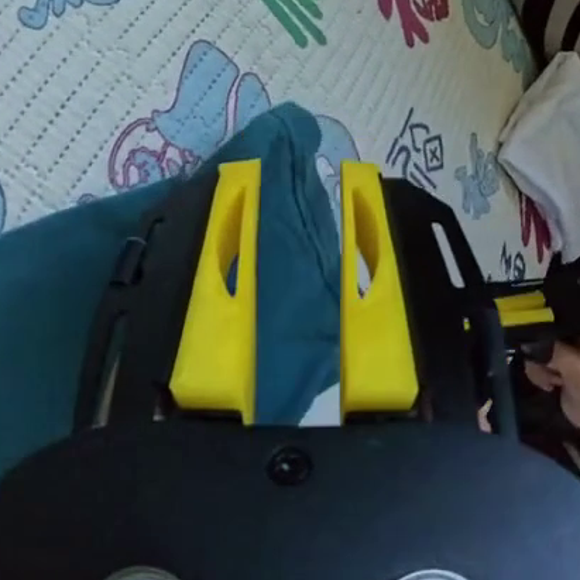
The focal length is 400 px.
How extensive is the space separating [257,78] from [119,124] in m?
0.085

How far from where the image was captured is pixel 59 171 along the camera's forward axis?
0.162m

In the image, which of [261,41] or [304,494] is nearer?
[304,494]

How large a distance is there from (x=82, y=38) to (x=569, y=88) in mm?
498

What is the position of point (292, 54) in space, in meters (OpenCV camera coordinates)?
(0.001, -0.142, 0.212)

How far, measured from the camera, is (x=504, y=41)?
1.158ft

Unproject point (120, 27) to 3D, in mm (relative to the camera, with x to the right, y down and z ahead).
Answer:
(-87, -122, 154)

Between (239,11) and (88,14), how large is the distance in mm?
87

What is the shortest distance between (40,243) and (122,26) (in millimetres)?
114

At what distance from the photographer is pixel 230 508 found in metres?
0.053

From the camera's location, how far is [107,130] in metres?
0.168

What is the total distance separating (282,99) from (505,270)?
13.93 inches

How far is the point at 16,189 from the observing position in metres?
0.153

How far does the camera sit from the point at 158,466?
0.187ft

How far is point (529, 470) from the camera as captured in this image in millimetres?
54

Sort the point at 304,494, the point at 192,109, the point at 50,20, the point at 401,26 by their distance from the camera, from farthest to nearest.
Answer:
1. the point at 401,26
2. the point at 192,109
3. the point at 50,20
4. the point at 304,494

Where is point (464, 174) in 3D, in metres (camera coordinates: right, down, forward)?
(0.168, -0.102, 0.346)

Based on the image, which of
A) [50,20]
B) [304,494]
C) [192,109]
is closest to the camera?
[304,494]

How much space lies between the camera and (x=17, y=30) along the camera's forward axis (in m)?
0.129

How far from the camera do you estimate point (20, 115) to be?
0.144m

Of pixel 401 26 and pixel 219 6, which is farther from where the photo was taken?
pixel 401 26

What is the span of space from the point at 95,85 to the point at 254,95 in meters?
0.091

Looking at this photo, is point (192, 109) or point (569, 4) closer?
point (192, 109)
